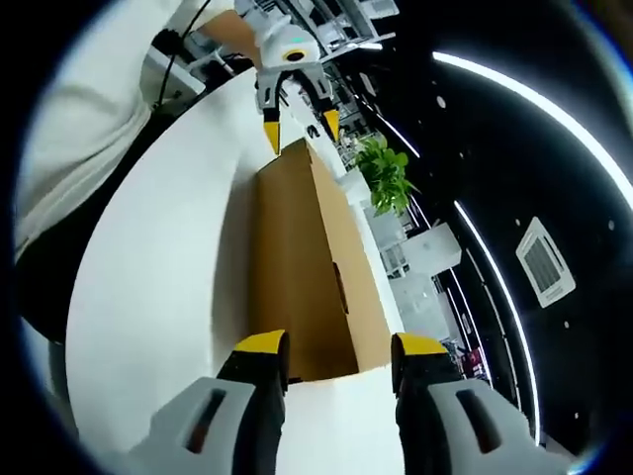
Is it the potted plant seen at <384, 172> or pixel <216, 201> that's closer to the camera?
pixel <216, 201>
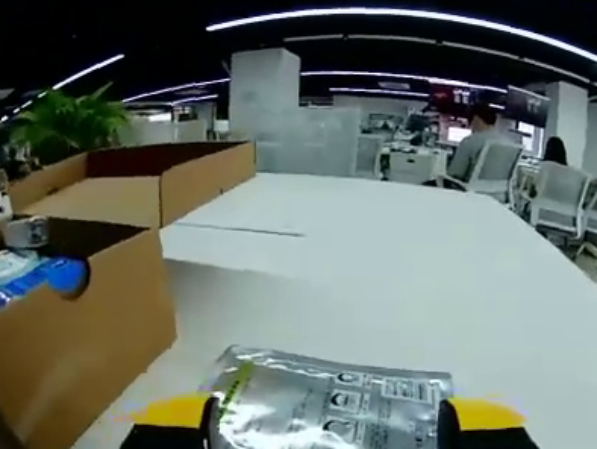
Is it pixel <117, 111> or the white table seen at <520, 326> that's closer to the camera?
the white table seen at <520, 326>
